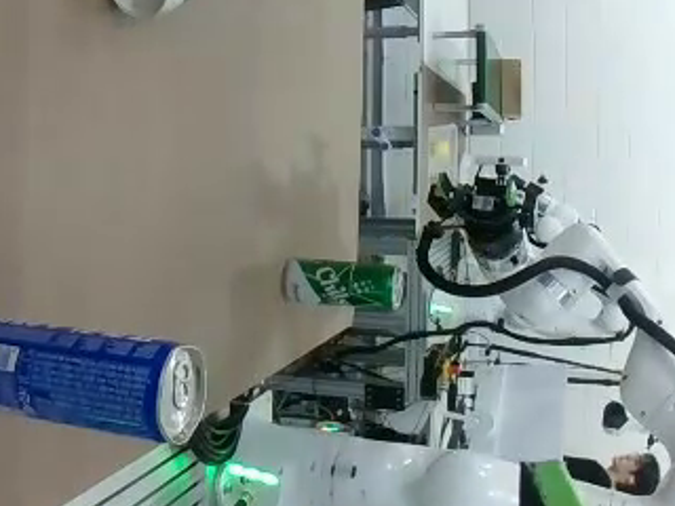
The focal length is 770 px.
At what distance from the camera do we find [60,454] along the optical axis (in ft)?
1.571

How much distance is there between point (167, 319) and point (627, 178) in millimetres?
3371

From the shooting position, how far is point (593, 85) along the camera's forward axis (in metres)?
3.581

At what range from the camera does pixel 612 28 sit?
11.476 ft

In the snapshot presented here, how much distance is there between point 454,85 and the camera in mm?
3016

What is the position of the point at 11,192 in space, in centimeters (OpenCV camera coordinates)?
(-19.3, -3.7, 42.6)

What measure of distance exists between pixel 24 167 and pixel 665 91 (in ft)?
11.691

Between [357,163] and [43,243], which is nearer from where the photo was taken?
[43,243]

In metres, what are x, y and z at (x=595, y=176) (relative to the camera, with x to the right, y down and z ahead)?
(1.279, -0.383, 3.643)

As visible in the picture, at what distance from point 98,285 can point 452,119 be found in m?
2.571

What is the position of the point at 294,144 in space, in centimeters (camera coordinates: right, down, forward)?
(-5.0, -12.8, 89.5)

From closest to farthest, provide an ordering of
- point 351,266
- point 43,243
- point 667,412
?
point 43,243 < point 351,266 < point 667,412

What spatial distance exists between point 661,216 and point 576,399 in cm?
98.4

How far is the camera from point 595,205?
366.5 centimetres

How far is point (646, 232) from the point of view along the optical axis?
356.9 cm

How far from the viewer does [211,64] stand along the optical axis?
0.675m

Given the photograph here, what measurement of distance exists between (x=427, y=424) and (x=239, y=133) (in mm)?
2032

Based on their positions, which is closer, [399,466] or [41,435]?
[41,435]

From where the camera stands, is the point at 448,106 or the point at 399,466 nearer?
the point at 399,466

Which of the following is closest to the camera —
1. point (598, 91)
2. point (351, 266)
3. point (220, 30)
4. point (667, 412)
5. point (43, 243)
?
point (43, 243)

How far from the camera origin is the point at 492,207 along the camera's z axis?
41.52 inches

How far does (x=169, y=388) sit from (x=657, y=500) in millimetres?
780

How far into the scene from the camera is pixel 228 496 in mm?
1007
